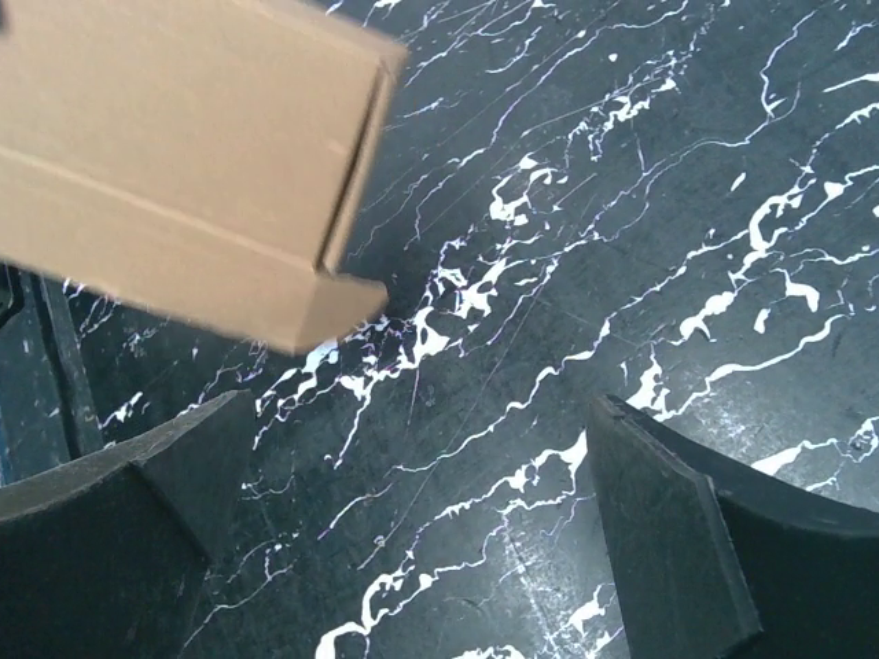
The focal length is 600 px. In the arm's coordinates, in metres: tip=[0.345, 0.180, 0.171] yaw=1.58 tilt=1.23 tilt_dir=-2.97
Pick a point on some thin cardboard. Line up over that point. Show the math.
Thin cardboard: pixel (117, 143)
Going straight down, the gripper lands at: (556, 466)
Offset right in the image ~ -0.132 m
Offset up in the image ~ 0.116 m
Image right, in the arm's axes = (cos(yaw), sin(yaw)) = (cos(1.58), sin(1.58)) = (-0.009, 1.000)
Image up, in the arm's axes = (-sin(yaw), cos(yaw)) = (-1.000, -0.009)
Move = offset right * image right + offset up * image up = -0.132 * (-0.009, 1.000) + 0.116 * (-1.000, -0.009) = (-0.115, -0.133) m
Goal = tip + move = (0.345, 0.180) + (-0.115, -0.133) = (0.230, 0.047) m
Length of the move = sqrt((-0.115)**2 + (-0.133)**2) = 0.176 m
Lined up before the move (within 0.02 m)? 0.176 >= 0.02, so no
